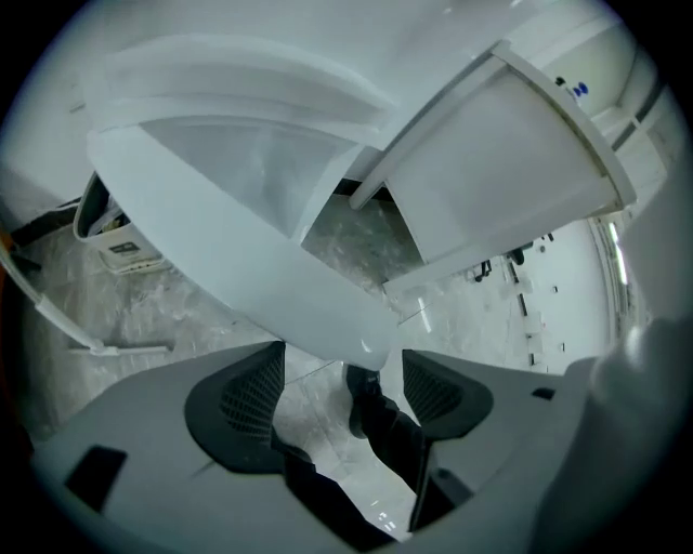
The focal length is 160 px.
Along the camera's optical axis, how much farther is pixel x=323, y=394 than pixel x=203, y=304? 7.0 cm
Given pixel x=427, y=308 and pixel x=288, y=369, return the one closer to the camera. pixel x=288, y=369
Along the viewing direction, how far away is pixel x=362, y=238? 68.0 cm
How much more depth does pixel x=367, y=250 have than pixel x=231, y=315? 31.6 cm
